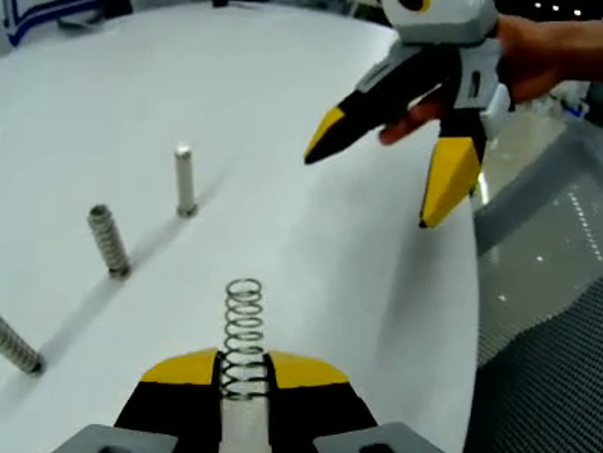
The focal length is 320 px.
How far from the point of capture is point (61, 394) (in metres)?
0.125

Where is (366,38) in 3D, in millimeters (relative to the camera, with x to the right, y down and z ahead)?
(252, -627, 958)

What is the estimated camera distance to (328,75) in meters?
0.556

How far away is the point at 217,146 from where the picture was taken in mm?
320

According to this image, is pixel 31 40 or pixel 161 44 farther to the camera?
pixel 31 40

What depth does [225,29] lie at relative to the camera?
77.7 centimetres

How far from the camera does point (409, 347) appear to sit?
0.198 metres

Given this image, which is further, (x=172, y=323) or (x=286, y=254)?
(x=286, y=254)

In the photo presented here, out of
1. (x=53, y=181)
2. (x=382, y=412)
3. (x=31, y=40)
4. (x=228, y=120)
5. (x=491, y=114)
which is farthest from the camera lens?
(x=31, y=40)

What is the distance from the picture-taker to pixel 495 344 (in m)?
1.089

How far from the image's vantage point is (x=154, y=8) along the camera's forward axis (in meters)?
1.104

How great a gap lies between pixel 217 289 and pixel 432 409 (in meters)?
0.162

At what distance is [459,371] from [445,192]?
131 millimetres

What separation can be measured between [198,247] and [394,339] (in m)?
0.152

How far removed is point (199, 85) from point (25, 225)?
331mm

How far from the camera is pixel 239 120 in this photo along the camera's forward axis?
1.209 feet

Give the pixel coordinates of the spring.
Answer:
(242, 338)

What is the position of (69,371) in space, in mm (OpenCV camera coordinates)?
(-127, 89, 136)
